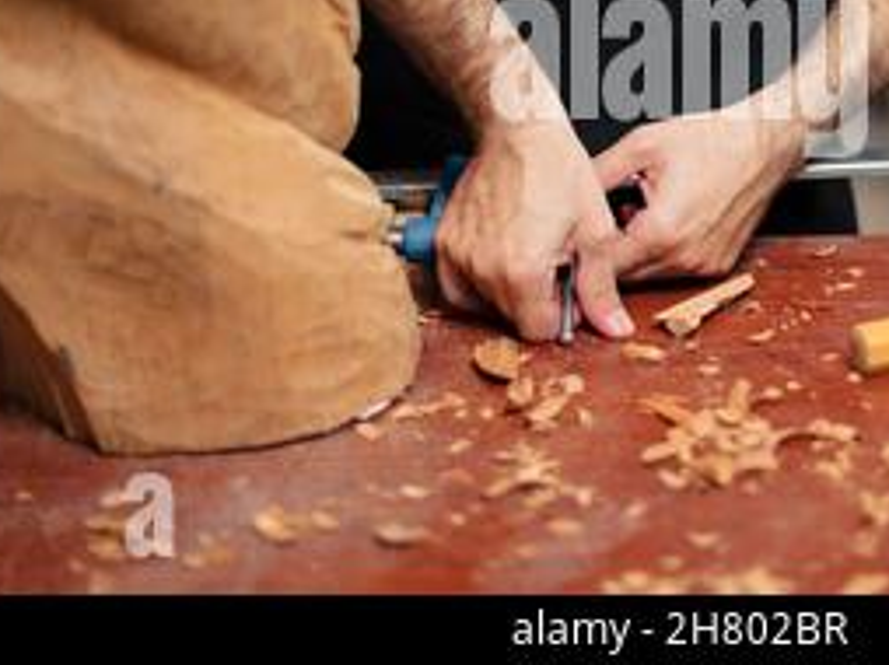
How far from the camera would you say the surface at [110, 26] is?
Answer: about 1.52 metres
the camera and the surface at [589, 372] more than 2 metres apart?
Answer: no
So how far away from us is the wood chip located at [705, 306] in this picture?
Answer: about 1.73 metres
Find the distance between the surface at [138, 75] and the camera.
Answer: about 1.53 metres
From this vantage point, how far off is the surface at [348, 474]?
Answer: about 1.54 metres
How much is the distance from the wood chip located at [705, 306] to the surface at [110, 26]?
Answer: about 0.40 metres
